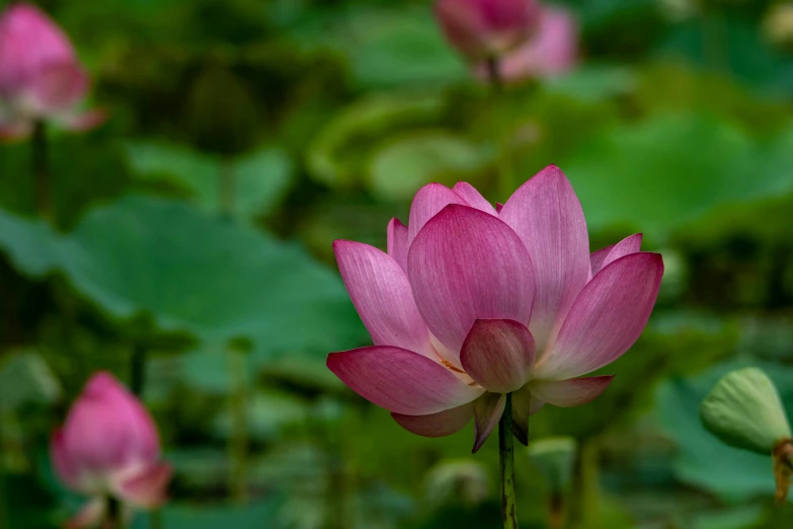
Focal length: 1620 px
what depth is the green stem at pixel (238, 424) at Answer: ~2.111 m
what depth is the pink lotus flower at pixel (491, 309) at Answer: ~0.966 m
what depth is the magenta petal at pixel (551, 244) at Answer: ~0.981 m
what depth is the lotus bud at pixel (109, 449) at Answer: ~1.403 m
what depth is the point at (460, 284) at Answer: ~0.962 m
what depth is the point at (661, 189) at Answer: ~2.356 m
